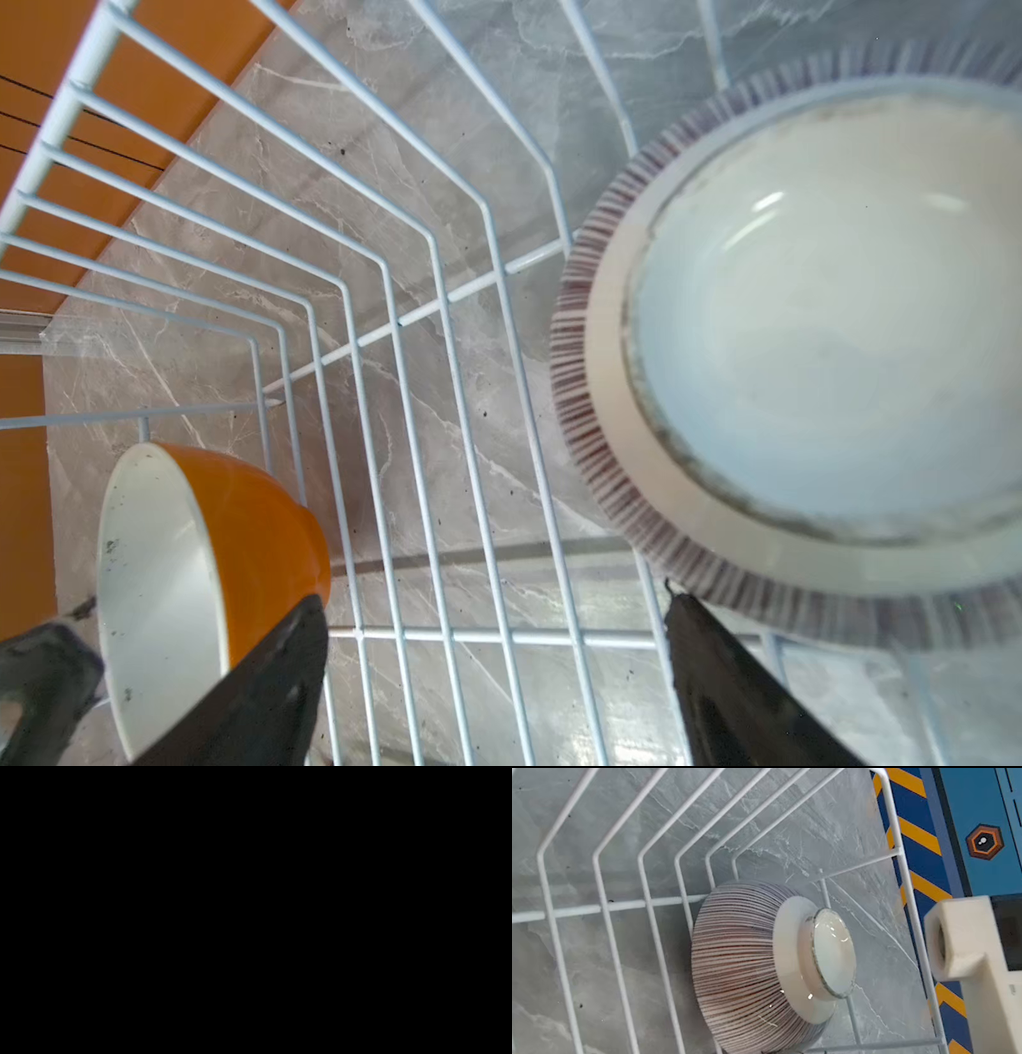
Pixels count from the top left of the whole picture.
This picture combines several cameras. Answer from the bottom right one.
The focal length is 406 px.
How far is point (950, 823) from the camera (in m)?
0.583
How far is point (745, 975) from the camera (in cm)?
21.0
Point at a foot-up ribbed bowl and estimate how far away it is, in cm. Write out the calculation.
Pixel: (742, 973)
Edge pixels: (692, 973), (855, 973)
Size in the image = 855 − 692 = 163 px
Actual size ≈ 9.2 cm
Distance from the camera = focal length × actual size ÷ size in the image = 406 × 9.2 ÷ 163 = 22.9 cm
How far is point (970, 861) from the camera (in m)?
0.572
